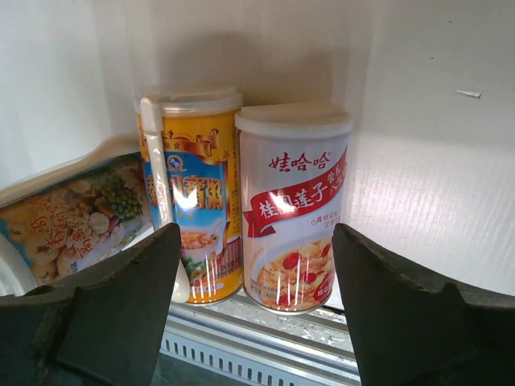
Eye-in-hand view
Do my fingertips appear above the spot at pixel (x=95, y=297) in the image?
Yes

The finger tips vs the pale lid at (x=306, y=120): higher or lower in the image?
Lower

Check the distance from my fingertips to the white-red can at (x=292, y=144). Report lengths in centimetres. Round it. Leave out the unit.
4

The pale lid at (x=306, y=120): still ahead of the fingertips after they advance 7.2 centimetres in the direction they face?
No

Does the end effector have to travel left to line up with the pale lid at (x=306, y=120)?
No

